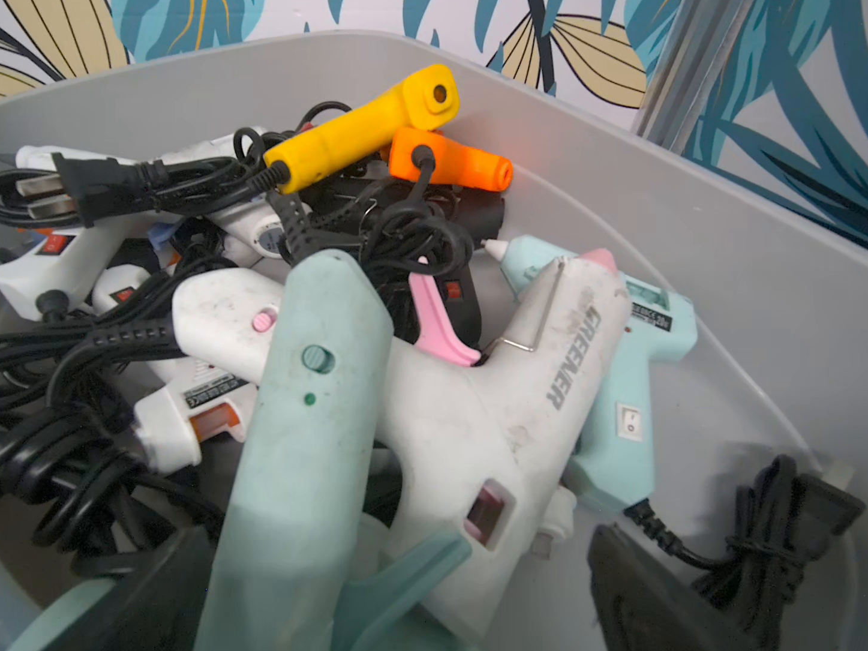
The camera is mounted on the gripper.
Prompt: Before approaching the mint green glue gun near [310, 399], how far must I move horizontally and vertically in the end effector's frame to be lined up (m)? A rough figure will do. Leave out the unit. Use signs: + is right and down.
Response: [-0.02, -0.03]

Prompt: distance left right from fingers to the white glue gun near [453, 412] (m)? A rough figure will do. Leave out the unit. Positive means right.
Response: 0.02

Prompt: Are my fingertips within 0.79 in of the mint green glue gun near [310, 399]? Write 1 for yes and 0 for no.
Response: 0

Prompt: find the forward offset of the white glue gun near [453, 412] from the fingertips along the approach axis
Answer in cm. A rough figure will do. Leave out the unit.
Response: 5

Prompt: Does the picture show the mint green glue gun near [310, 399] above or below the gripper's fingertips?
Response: above

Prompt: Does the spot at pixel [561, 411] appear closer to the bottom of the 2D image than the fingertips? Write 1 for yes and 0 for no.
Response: 0

